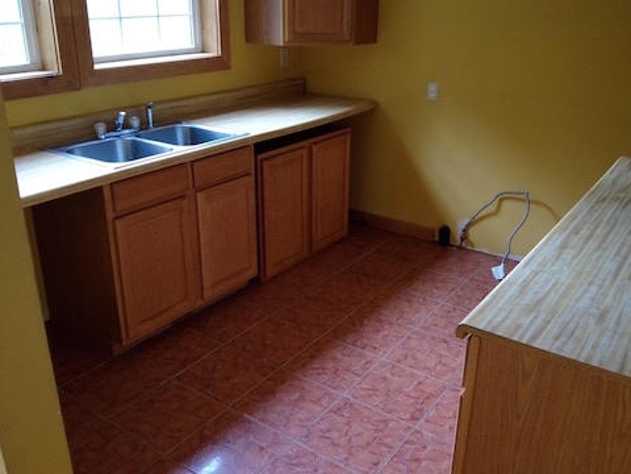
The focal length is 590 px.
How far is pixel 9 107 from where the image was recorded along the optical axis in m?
2.51

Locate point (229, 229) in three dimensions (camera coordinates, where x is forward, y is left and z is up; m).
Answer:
(2.94, 0.43, 0.04)

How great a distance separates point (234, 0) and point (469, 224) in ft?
6.41

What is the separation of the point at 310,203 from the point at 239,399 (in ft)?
4.75

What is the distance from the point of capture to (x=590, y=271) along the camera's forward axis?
1.57m

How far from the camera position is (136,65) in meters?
2.94

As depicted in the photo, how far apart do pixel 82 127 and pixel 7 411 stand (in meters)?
2.18

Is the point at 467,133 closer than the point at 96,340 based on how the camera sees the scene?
No

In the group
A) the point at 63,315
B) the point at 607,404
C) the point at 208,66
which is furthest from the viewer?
the point at 208,66

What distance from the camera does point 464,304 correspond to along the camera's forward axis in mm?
3102

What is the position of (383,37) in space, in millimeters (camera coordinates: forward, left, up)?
(3678, -422, 1240)

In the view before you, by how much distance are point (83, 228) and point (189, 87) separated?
3.96ft

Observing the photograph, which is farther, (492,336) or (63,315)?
(63,315)

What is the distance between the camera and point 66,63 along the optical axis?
8.63 ft

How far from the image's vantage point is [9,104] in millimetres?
2504

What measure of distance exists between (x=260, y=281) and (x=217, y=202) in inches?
25.3

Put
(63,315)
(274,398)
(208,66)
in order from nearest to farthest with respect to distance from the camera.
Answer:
1. (274,398)
2. (63,315)
3. (208,66)

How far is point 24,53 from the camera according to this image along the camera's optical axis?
262 cm

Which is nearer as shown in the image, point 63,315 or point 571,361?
point 571,361

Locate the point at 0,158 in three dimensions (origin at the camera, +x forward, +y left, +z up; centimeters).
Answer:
(75, 40, 10)

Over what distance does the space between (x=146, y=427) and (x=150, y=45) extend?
2.01m

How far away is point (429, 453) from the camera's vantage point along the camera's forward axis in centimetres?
207

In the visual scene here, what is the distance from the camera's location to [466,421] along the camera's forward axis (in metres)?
1.39
